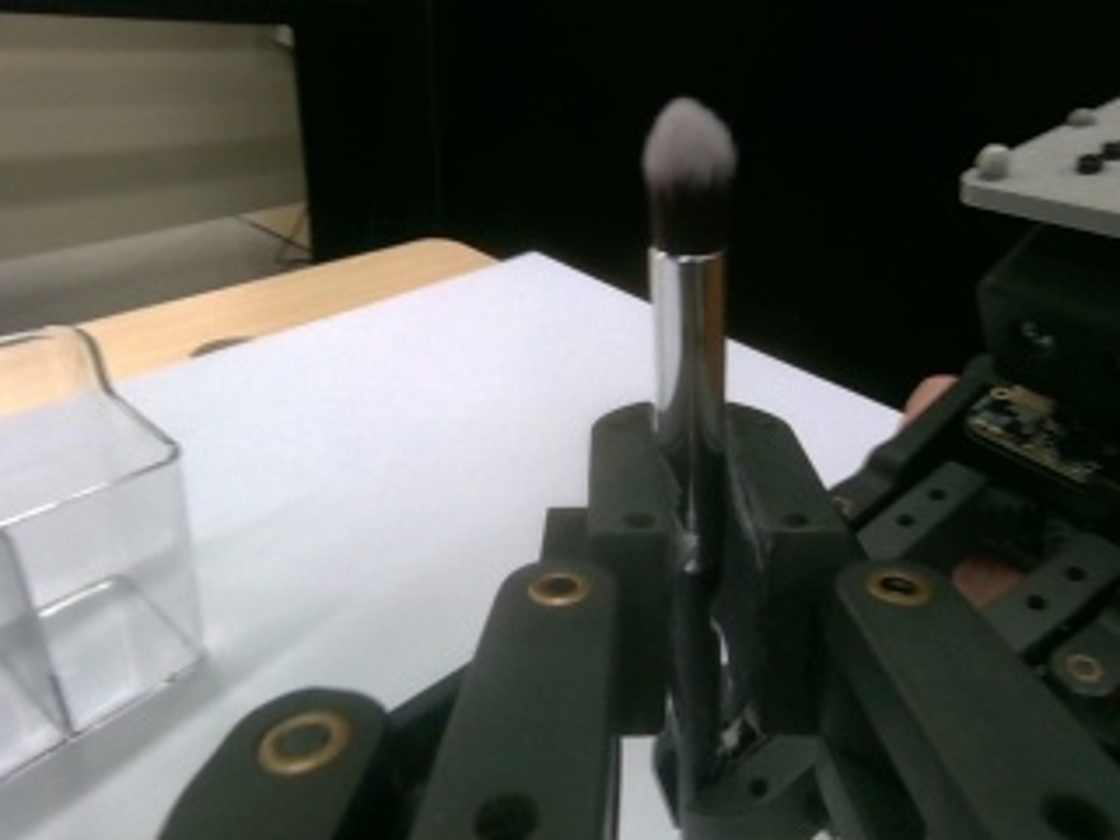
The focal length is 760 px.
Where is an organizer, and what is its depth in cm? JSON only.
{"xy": [33, 579], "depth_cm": 18.8}
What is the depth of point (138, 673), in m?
0.230
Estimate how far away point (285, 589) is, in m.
0.285
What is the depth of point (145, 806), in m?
0.211
